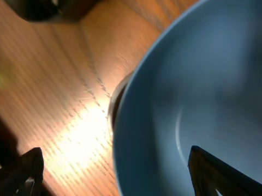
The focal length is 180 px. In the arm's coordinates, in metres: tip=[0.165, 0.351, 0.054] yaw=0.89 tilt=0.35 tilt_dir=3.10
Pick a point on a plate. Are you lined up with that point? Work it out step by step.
Plate: pixel (215, 82)
Going straight down, the gripper lands at: (121, 150)
Offset right in the image ≈ 0.064 m
Offset up in the image ≈ 0.040 m
Image right, in the arm's axes = (cos(yaw), sin(yaw)) = (cos(0.89), sin(0.89)) = (0.629, 0.777)
Image up, in the arm's axes = (-sin(yaw), cos(yaw)) = (-0.777, 0.629)
Move = offset right · image right + offset up · image up = 0.064 · (0.629, 0.777) + 0.040 · (-0.777, 0.629) = (0.009, 0.075) m
Target = tip + move = (0.165, 0.351) + (0.009, 0.075) = (0.174, 0.426) m
Distance to move = √(0.009² + 0.075²) = 0.076 m
Lined up (within 0.02 m)? 0.076 ≥ 0.02, so no
